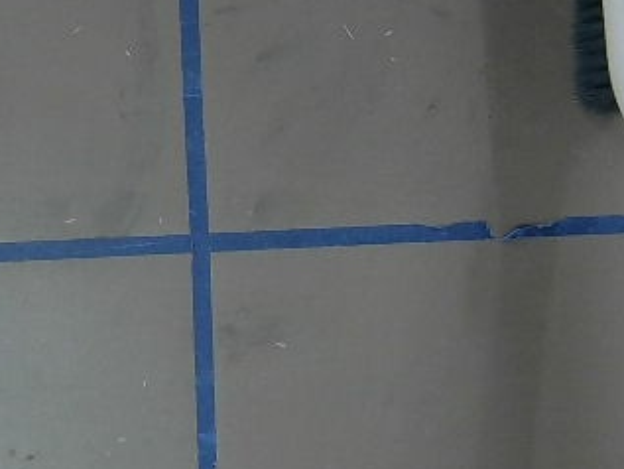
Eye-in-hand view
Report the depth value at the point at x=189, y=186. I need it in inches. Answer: Around 19 in
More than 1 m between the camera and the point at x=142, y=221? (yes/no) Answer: No
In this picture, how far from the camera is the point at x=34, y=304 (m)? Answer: Around 0.47 m
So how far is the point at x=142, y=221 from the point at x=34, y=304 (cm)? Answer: Around 7 cm
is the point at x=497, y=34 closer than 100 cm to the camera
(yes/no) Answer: Yes
